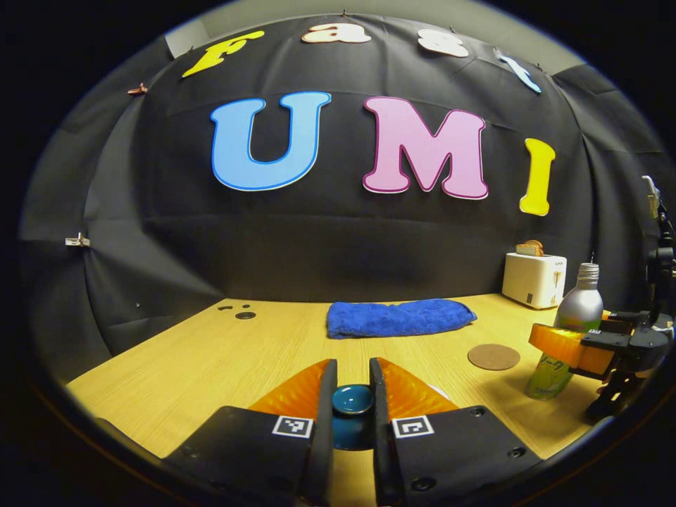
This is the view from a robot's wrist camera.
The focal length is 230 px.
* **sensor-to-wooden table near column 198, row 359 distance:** 28.9 centimetres
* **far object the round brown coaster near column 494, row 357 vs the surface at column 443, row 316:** The surface at column 443, row 316
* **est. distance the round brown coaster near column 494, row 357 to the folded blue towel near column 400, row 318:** 23.3 centimetres
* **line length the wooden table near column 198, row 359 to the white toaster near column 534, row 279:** 81.7 centimetres
